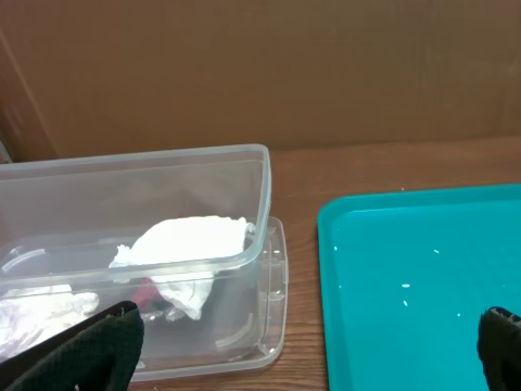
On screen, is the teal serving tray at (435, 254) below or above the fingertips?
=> above
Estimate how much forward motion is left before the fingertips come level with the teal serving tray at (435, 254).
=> 223 mm
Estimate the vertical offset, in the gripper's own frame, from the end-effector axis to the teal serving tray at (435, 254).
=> down: 137 mm
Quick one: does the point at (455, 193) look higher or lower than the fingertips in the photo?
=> higher
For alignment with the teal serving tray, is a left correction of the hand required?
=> no
